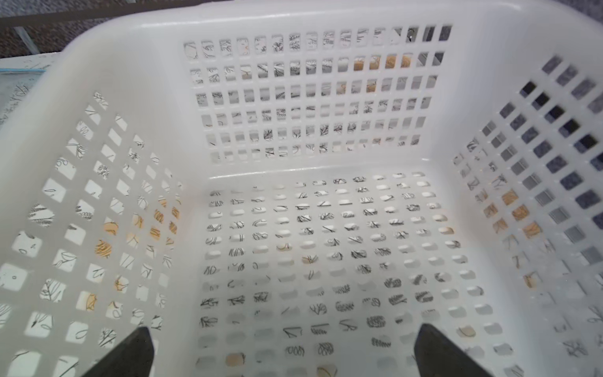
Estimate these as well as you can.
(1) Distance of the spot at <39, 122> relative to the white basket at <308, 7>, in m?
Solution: 0.155 metres.
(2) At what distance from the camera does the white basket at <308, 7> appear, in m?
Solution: 0.169 metres.
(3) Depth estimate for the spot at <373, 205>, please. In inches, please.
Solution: 8.0 inches.
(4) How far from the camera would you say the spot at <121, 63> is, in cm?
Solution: 15.1 centimetres.
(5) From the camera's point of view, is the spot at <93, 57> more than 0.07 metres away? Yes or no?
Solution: Yes.
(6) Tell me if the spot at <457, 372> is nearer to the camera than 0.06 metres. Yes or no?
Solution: No.
